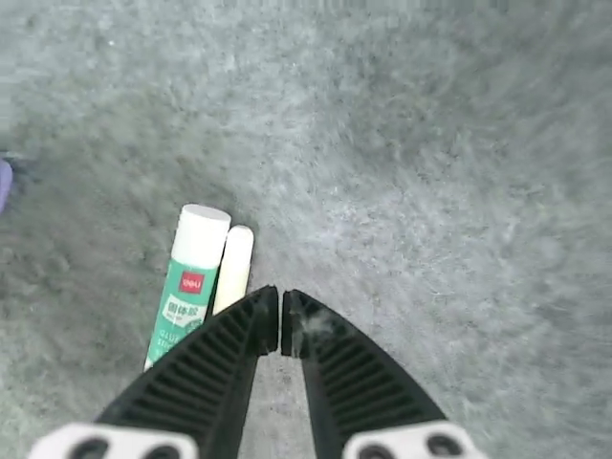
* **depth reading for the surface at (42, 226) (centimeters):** 20
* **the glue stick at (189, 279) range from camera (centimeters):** 18
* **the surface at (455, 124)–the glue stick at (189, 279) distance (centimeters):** 12
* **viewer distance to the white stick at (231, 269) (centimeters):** 18
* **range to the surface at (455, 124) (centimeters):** 17
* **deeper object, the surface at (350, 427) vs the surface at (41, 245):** surface at (41, 245)
